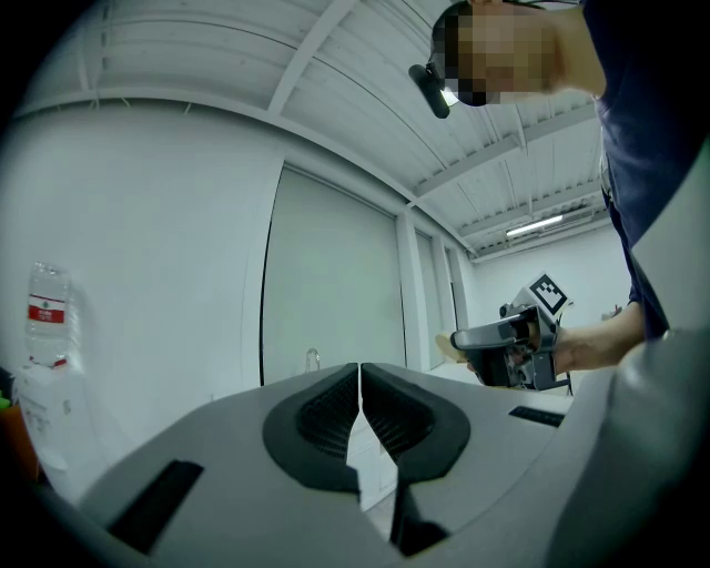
Which is closer to where the photo was taken from, pixel (473, 310) or pixel (327, 251)?
=> Pixel (327, 251)
Work out how far pixel (245, 189) is from the camera's viewpoint.
=> 89 centimetres
Is pixel (500, 265) less than 200 centimetres from the camera?
=> No
